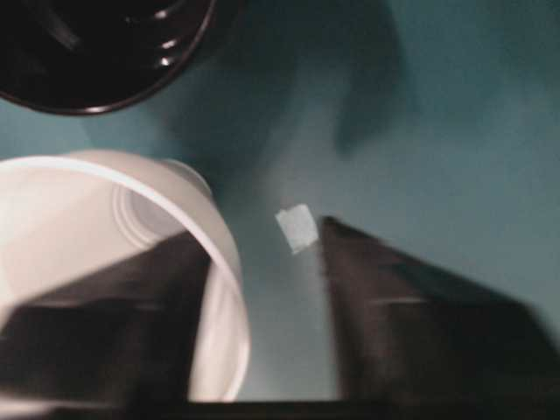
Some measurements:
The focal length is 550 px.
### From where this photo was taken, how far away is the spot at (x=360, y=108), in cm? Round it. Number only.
18

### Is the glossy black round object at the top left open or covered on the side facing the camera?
Open

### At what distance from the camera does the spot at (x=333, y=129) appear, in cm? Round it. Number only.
19

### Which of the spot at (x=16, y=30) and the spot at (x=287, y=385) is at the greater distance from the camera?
spot at (x=287, y=385)

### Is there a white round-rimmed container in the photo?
Yes, there is a white round-rimmed container on the left.

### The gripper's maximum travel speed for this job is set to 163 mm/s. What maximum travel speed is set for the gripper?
163 mm/s

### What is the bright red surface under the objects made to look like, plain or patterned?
It's plain, but blue-green rather than red.

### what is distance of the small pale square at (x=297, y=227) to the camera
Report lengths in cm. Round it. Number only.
20

